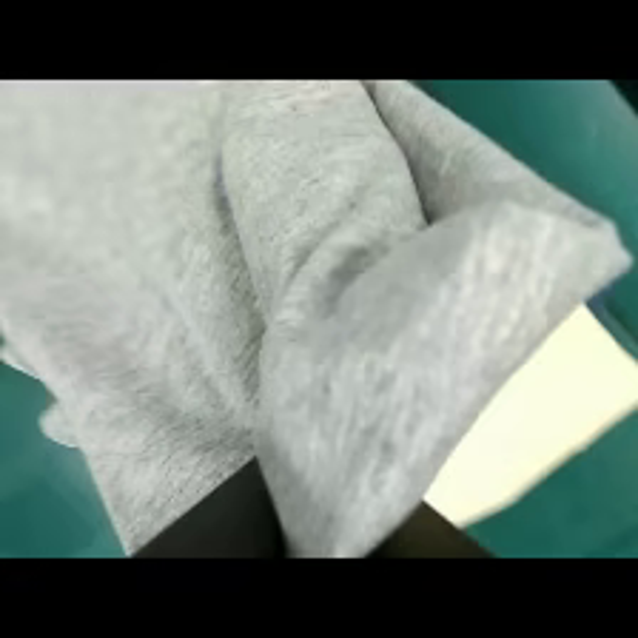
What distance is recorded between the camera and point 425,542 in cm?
10.7
